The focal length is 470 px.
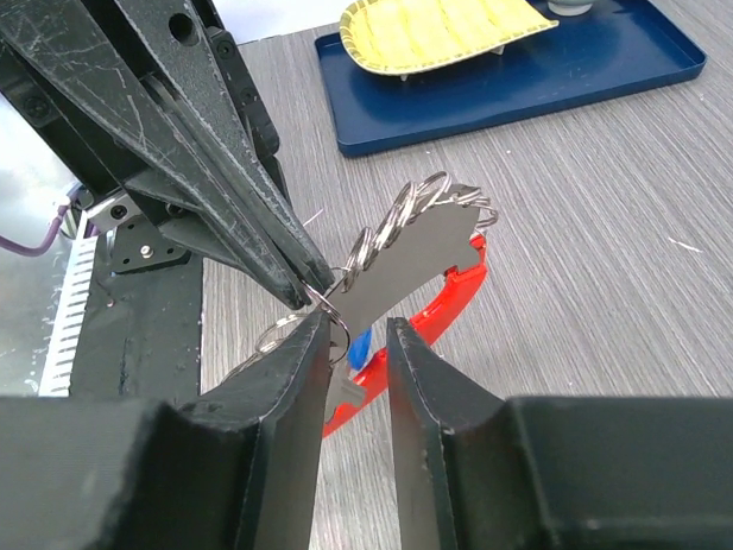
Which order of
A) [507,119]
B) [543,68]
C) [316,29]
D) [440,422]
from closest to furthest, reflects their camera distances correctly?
[440,422] → [507,119] → [543,68] → [316,29]

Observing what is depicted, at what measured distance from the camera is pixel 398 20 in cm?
51.4

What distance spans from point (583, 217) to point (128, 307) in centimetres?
37.6

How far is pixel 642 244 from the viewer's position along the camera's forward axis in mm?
350

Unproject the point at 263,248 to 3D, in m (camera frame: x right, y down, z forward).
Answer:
(-0.028, -0.007, 0.128)

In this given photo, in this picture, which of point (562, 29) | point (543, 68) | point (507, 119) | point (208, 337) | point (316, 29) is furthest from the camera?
point (316, 29)

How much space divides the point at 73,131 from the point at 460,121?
13.65 inches

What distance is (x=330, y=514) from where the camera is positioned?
27.8 cm

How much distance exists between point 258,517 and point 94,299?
38.8 cm

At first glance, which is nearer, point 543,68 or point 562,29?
point 543,68

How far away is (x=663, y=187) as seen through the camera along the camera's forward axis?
376 mm

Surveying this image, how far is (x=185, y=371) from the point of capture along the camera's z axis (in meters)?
0.343

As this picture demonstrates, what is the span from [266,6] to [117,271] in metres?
0.434

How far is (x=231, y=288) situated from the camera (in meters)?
0.379

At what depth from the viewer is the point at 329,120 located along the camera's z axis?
0.477 metres

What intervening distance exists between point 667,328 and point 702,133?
0.669ft

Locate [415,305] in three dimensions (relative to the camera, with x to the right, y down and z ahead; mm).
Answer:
(36, 23, 346)

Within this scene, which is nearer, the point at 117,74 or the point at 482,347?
the point at 117,74

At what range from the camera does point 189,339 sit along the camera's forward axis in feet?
1.173

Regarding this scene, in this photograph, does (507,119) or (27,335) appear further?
(507,119)

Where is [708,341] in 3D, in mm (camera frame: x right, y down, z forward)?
(225, 44, 304)

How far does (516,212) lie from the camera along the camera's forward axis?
1.256 ft

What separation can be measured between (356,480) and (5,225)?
438 millimetres
